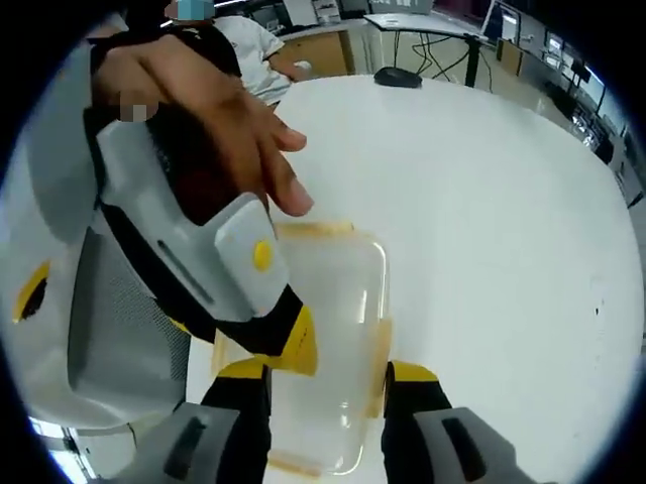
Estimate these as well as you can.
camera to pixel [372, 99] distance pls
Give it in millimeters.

295

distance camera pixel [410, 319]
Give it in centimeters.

17.9

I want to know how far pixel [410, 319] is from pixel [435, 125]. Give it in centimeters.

28.6

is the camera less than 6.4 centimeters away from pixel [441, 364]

no

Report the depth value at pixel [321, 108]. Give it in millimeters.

308

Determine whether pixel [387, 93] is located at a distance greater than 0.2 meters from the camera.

yes

